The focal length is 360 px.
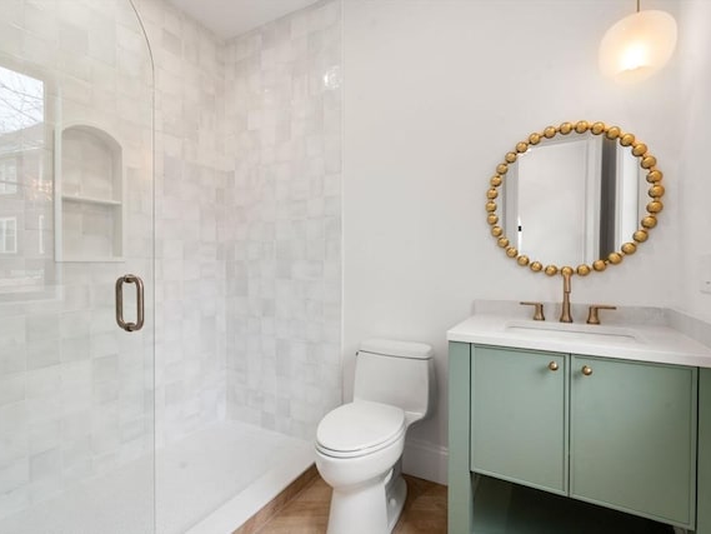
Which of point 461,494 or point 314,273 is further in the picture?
point 314,273

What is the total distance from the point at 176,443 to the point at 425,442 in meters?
1.50

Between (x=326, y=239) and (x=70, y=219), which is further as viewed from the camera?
(x=326, y=239)

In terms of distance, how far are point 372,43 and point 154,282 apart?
1826mm

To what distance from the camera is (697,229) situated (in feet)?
3.99

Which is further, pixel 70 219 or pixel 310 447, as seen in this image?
pixel 310 447

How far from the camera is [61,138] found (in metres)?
1.60

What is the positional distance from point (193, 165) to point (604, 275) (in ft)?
7.79

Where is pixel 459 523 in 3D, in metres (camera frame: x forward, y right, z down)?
(1.34, 0.40, 0.97)

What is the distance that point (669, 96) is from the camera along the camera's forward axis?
54.7 inches

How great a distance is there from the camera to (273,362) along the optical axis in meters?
2.37

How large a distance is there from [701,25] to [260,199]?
222 cm

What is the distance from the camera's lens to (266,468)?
1.98m

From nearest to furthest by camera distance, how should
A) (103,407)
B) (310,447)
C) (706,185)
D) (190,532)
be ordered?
(706,185), (190,532), (103,407), (310,447)

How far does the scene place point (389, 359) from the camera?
1.82m

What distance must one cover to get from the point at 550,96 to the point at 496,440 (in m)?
1.49

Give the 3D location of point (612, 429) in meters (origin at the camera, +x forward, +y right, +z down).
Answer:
(1.10, 0.81, 0.51)

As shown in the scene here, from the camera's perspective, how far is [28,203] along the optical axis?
147cm

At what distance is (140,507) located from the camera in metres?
1.64

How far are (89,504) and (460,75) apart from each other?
266 centimetres

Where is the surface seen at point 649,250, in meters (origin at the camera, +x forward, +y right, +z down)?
(1.43, 1.21, -0.07)

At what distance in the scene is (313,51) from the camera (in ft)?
7.18

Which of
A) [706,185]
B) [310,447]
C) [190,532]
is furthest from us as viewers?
[310,447]
